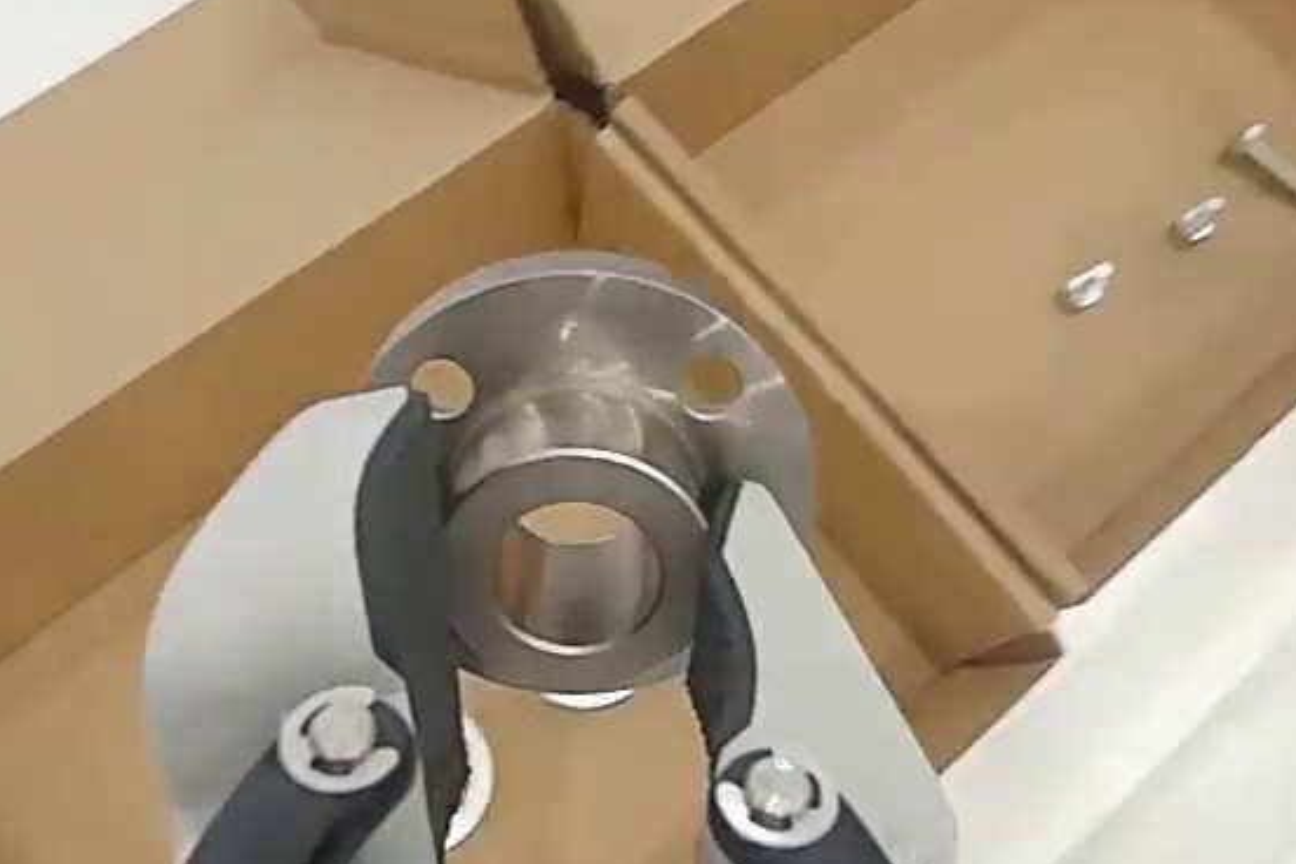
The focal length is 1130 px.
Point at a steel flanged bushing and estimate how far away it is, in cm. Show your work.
Location: (602, 402)
Endpoints: (547, 255), (675, 670)
Size in pixels = sqrt((675 - 547)**2 + (670 - 255)**2) = 434 px
Physical size ~ 5.1 cm
Depth = focal length * physical size / size in pixels = 1130 * 5.1 / 434 = 13.3 cm
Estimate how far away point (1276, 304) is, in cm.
41.9
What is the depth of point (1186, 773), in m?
0.375
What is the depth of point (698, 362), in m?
0.131
